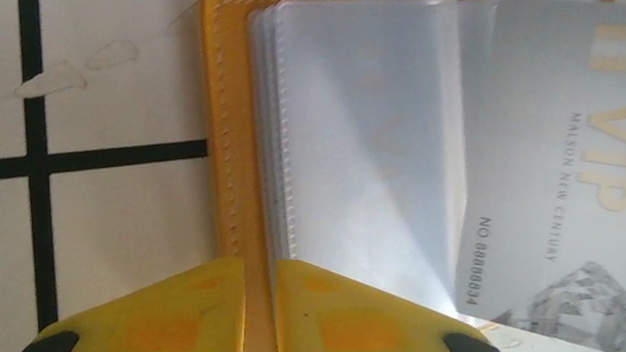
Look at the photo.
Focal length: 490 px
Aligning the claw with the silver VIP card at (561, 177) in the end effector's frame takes 77 millimeters right and 1 millimeter up.
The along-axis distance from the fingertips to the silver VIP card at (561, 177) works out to 33 millimeters.
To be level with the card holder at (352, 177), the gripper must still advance 27 millimeters.
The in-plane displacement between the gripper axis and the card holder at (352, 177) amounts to 22 millimeters right and 6 millimeters up.
